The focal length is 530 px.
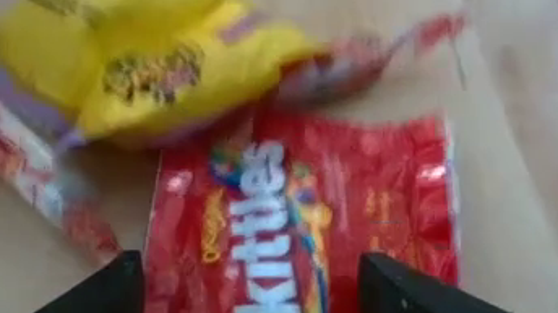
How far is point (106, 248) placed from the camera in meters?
0.11

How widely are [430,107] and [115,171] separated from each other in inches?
3.86

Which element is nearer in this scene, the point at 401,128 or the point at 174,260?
the point at 174,260

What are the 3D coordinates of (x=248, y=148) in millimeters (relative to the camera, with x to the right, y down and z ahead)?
(-8, -2, 131)

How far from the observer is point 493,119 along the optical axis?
173 millimetres

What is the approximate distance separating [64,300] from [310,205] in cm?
6.2

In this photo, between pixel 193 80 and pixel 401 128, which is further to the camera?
pixel 401 128

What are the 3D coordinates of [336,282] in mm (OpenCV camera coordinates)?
(12, 27, 111)

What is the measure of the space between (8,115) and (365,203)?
8.5cm

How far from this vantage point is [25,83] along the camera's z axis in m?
0.12

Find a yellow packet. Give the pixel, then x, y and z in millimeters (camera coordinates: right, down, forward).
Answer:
(145, 49), at (-31, -25, 119)

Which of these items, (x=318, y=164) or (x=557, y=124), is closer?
(x=318, y=164)

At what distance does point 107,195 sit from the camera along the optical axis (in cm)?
11.7

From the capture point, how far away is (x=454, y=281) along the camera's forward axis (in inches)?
4.77

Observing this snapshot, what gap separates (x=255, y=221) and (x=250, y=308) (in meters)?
0.02

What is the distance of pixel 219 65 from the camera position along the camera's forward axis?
116mm

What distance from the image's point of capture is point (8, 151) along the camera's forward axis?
0.11 metres

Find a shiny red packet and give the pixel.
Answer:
(307, 276)

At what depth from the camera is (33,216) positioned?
0.11m
